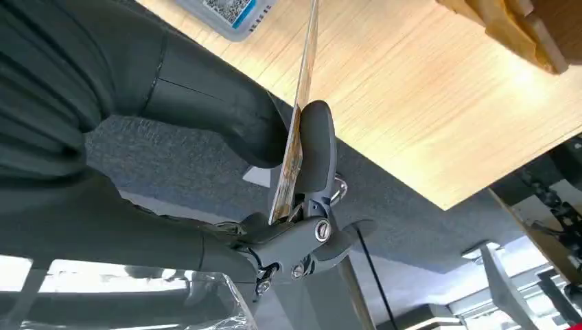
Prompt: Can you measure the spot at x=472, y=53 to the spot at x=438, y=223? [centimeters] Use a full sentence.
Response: A straight line from the spot at x=472, y=53 to the spot at x=438, y=223 would be 266.5 cm long.

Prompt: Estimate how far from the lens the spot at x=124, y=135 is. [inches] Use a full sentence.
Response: From the viewpoint of this photo, the spot at x=124, y=135 is 47.0 in away.

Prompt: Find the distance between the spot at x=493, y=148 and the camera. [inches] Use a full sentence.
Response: Looking through the camera, the spot at x=493, y=148 is about 16.0 in away.

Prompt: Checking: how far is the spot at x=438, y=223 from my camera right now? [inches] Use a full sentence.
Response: The spot at x=438, y=223 lies at roughly 103.0 in from the camera.

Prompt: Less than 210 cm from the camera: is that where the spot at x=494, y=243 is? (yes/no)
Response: no

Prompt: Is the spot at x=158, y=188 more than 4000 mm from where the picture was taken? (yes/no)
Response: no

